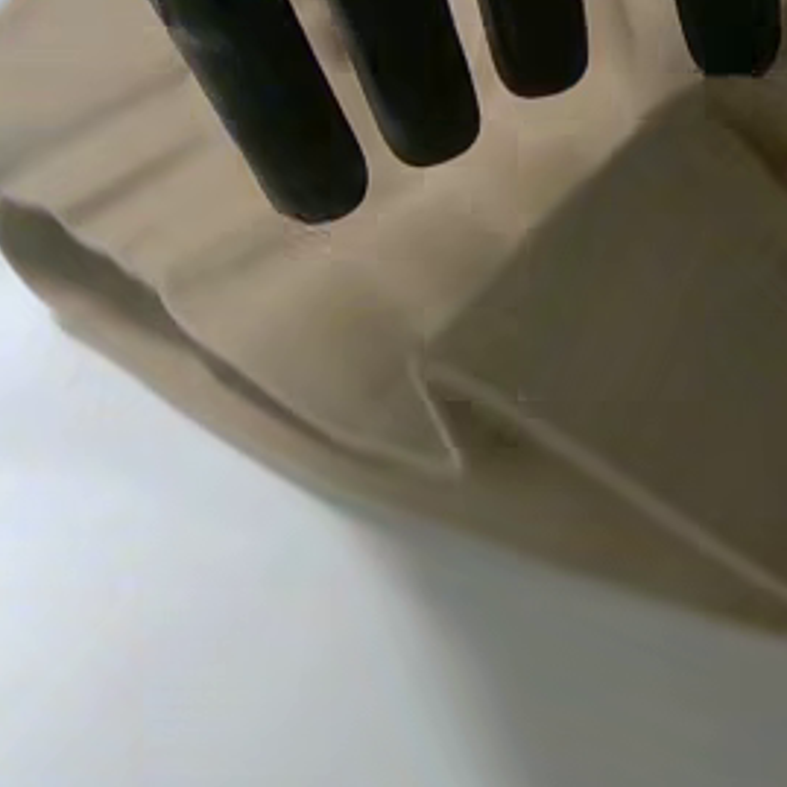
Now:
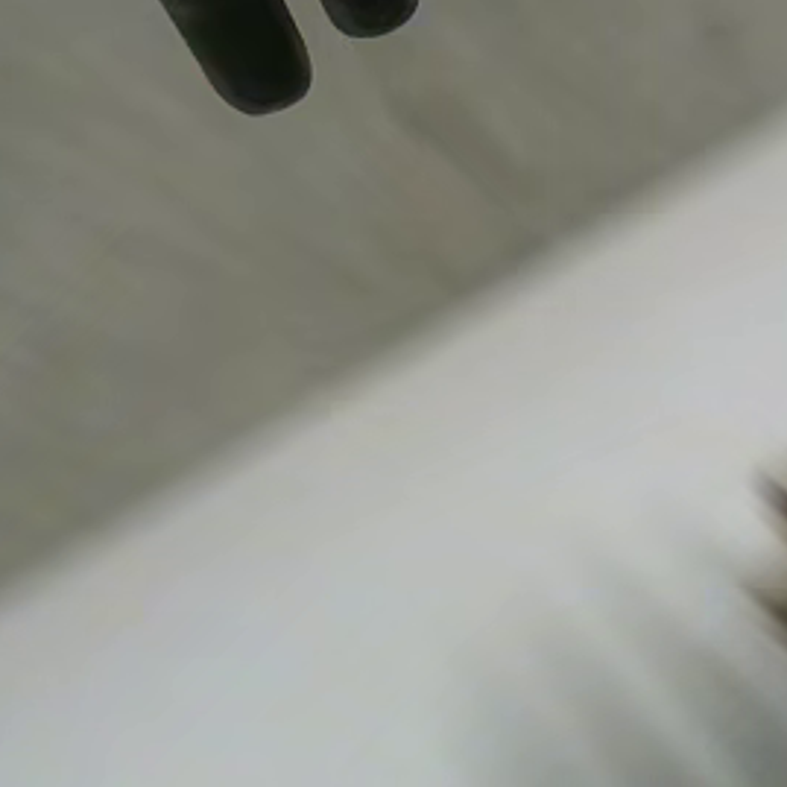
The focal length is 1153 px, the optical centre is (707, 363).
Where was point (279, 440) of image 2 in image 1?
out of view
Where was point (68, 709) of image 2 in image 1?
out of view
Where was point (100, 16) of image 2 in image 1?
out of view
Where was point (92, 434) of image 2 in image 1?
out of view
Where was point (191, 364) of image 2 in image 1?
out of view
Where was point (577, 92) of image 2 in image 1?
out of view
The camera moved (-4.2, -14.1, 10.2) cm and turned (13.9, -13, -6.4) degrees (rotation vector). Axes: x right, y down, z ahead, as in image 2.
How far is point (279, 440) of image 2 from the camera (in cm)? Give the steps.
Match in image 1: out of view, so can't triangulate
Depth by eye ≈ 63.7 cm
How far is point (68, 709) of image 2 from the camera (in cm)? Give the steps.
Match in image 1: out of view, so can't triangulate
Depth by eye ≈ 47.0 cm
